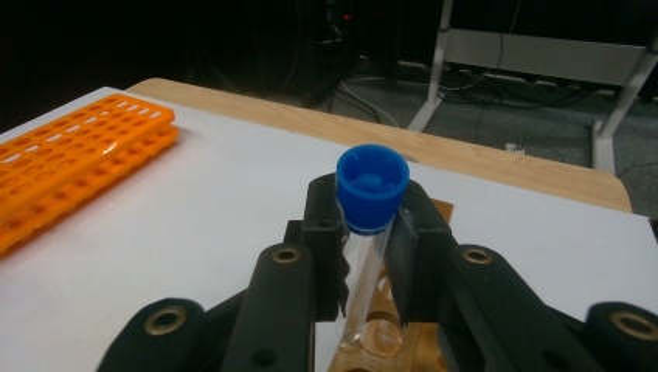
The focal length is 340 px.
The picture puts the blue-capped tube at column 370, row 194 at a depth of 7.8 cm.
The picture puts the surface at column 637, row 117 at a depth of 159.8 cm.
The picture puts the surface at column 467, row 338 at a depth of 6.5 cm.
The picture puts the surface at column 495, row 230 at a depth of 31.9 cm.
